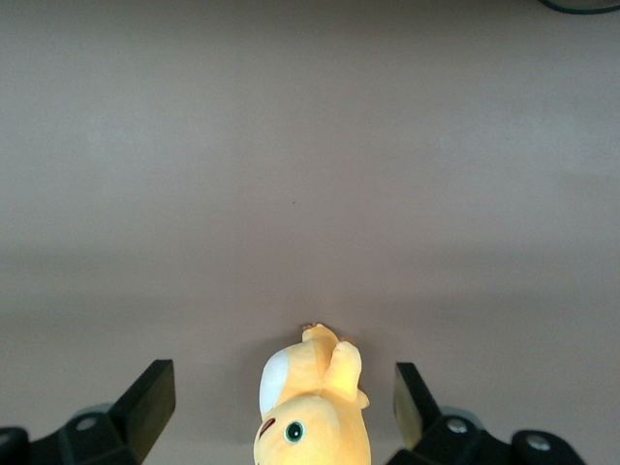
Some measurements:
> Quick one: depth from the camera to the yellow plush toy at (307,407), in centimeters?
Approx. 40.6 cm.
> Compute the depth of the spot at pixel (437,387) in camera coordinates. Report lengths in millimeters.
Approx. 591 mm.
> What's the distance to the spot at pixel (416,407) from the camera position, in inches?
Approx. 4.4 in.
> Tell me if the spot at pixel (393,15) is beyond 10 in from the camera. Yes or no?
Yes.
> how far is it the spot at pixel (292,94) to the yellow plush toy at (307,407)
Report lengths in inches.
Approx. 15.1 in.
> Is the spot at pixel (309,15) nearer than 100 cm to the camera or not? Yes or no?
Yes.
